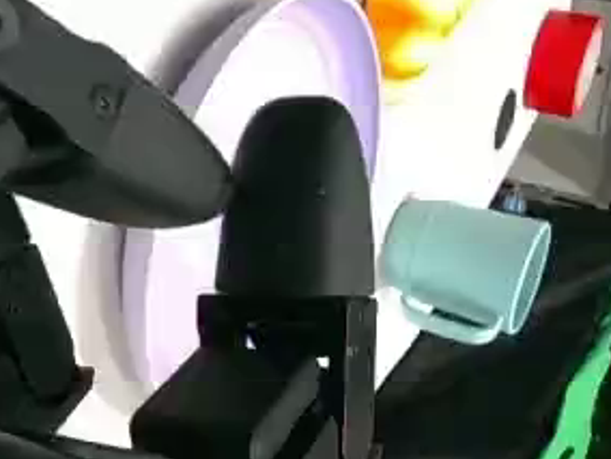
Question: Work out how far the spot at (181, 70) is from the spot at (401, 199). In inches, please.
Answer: 11.5 inches

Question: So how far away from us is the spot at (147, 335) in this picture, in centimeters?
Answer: 30.4 centimeters

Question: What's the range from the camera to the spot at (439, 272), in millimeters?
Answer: 557 millimeters

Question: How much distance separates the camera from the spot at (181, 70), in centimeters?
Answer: 31.4 centimeters

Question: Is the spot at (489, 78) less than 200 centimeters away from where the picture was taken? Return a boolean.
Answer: True

